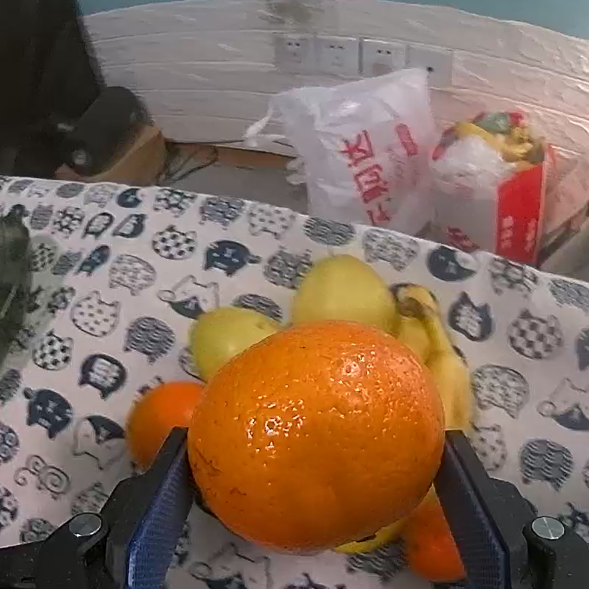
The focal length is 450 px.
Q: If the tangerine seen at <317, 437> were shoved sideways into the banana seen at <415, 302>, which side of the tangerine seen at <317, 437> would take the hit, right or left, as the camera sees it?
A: right
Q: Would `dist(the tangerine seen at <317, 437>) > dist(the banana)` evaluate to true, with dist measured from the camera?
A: no
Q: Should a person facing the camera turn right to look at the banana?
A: no
